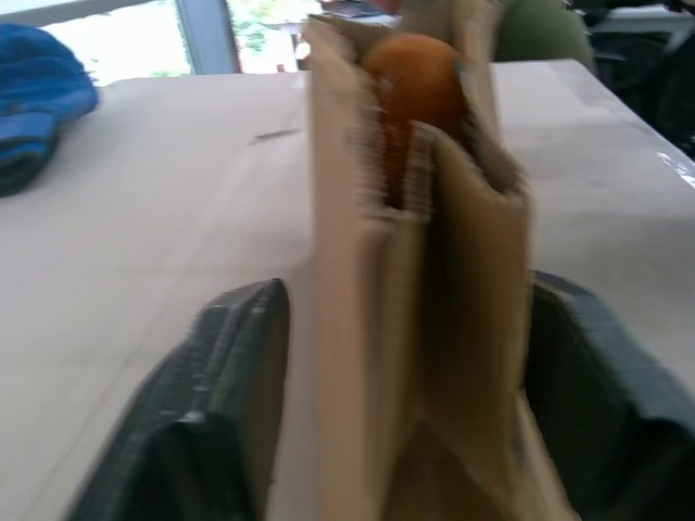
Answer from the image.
<question>Which one is farther, camera-wise: the spot at pixel column 588, row 358 or the spot at pixel column 604, row 131?</question>
<answer>spot at pixel column 604, row 131</answer>
<question>Distance of the spot at pixel column 576, row 102 from the lens? I need it in centimeters. Round it. Leave out the unit.</question>
<answer>47</answer>
<question>Compute the depth of the spot at pixel column 509, row 423 in camera coordinates. I need it in centimeters. Round it. Leave out the unit.</question>
<answer>7</answer>
